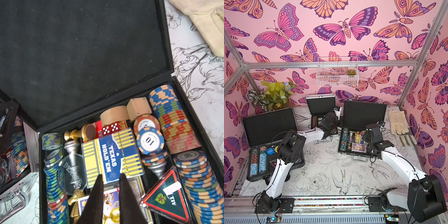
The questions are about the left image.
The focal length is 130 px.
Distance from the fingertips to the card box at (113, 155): 10 cm.
